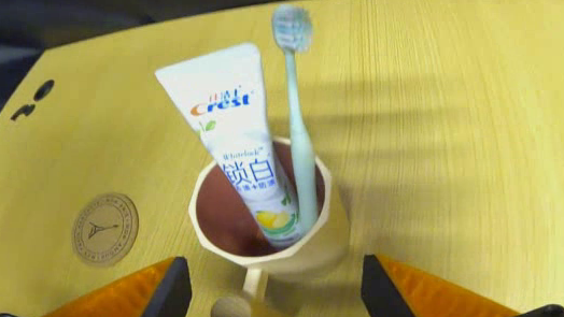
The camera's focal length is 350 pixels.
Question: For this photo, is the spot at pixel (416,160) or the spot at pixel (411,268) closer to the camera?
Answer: spot at pixel (411,268)

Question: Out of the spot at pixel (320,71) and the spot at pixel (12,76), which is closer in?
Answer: spot at pixel (320,71)

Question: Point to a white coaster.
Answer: can't see any white coaster

